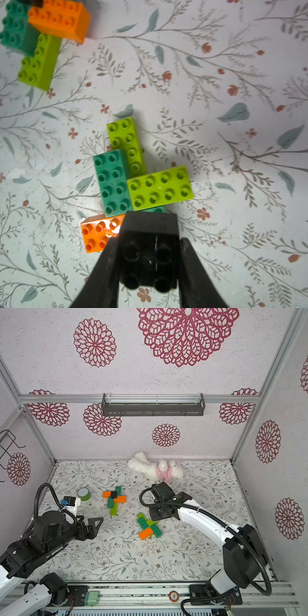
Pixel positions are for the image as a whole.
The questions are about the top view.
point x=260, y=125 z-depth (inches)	7.8
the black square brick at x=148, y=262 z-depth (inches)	3.5
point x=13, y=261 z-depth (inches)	9.9
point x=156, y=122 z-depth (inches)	8.5
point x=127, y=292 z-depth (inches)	8.9
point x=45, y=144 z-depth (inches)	9.5
